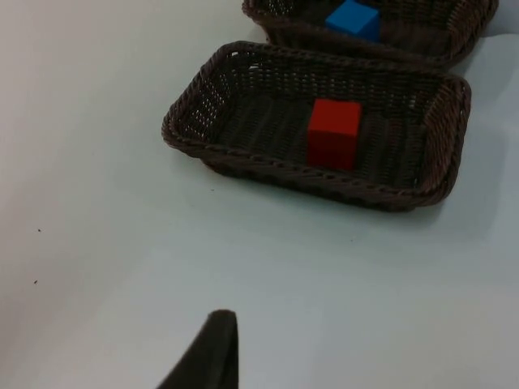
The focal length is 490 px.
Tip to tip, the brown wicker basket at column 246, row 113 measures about 29.1 cm.
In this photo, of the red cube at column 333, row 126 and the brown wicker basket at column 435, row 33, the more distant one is the brown wicker basket.
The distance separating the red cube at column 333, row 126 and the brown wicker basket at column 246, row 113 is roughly 13.7 cm.
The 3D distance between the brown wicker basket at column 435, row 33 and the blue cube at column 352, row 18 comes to 13.3 cm.
